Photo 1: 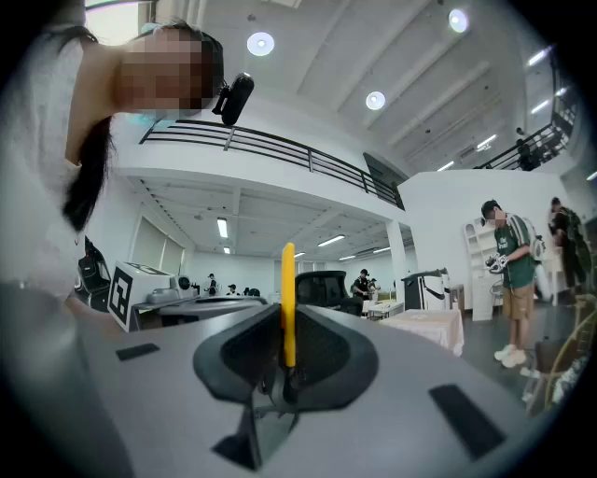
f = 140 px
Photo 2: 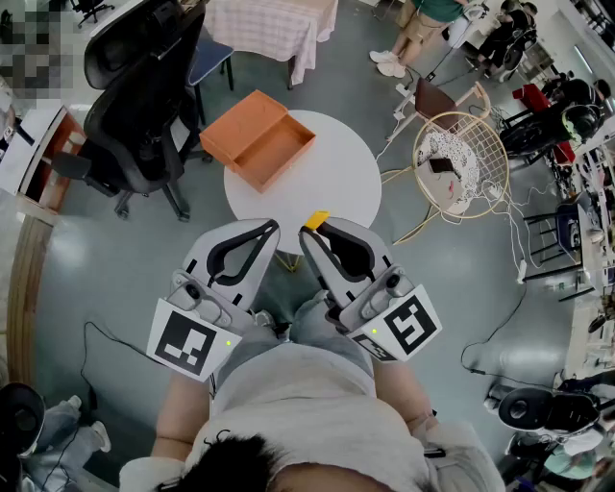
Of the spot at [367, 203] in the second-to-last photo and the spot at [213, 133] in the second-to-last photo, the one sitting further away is the spot at [367, 203] in the second-to-last photo.
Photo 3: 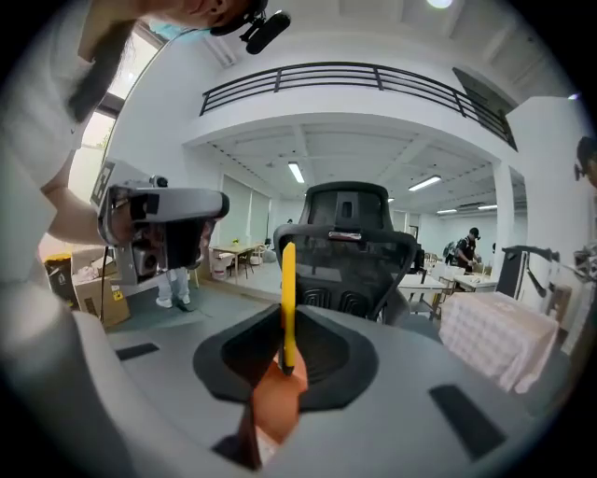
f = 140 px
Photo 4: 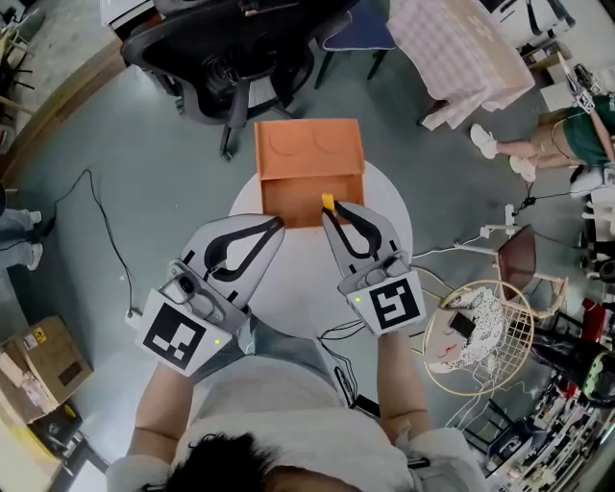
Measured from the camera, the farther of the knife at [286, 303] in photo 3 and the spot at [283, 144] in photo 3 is the spot at [283, 144] in photo 3.
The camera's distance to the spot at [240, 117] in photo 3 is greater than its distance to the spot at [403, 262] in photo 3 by 1.11m.
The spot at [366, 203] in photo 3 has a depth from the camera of 0.41m.
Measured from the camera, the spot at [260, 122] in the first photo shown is 2.34m away.
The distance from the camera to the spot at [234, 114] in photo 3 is 1.53m.
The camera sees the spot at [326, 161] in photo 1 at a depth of 2.61m.
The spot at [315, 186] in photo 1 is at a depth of 2.12m.
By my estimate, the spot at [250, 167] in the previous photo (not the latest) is 3.44m from the camera.
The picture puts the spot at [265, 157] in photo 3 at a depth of 2.86m.
